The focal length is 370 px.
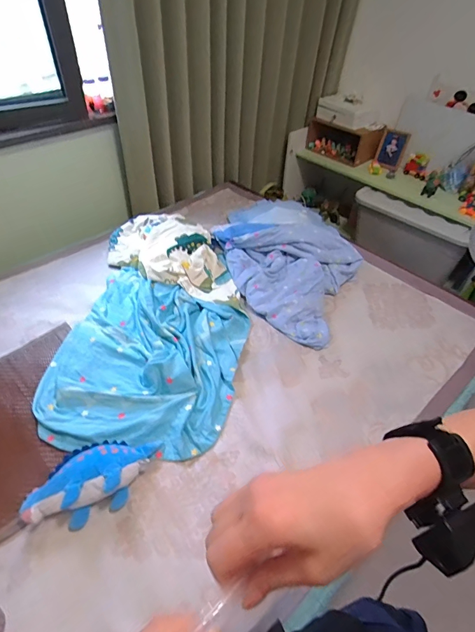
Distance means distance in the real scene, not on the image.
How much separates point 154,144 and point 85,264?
2.048ft

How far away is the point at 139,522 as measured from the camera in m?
0.841

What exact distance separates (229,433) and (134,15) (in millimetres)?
1429

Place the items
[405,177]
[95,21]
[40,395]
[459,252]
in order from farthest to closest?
1. [405,177]
2. [459,252]
3. [95,21]
4. [40,395]

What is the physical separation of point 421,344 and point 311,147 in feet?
5.219

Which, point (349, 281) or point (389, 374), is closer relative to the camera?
point (389, 374)

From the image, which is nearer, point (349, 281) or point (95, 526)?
point (95, 526)

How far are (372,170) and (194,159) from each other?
101.1 centimetres

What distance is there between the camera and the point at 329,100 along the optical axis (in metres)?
2.139

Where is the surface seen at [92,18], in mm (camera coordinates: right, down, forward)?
(-522, -1068, 1333)

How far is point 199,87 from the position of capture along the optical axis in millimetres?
1653

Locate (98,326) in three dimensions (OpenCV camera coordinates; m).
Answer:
(-0.452, 0.034, 1.207)

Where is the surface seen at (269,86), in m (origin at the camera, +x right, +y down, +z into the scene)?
(0.163, -1.161, 1.879)

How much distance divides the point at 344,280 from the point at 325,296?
0.347 feet

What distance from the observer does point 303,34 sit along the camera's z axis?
5.990ft

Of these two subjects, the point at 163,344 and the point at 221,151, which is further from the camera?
the point at 221,151

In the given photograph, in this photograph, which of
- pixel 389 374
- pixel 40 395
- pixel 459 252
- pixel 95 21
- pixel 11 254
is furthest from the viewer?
pixel 459 252

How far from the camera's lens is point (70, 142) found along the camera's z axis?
60.02 inches

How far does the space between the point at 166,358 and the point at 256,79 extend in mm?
1469

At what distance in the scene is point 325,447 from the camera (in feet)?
3.171

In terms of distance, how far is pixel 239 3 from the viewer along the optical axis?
4.942ft

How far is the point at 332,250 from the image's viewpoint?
1416mm

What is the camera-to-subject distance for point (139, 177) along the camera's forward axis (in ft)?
5.597
